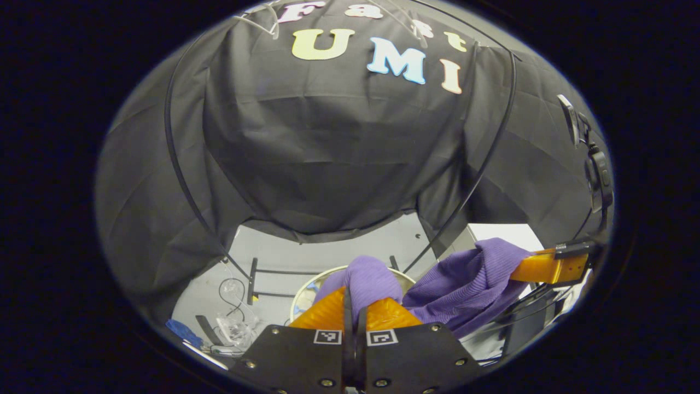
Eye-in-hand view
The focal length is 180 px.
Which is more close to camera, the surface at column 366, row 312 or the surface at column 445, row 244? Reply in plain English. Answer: The surface at column 366, row 312.
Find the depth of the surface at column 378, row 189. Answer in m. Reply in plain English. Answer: 1.043 m.
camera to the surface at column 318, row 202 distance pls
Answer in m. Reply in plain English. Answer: The surface at column 318, row 202 sits about 1.022 m away.
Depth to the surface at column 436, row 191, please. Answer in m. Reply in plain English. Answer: It's about 1.178 m away.
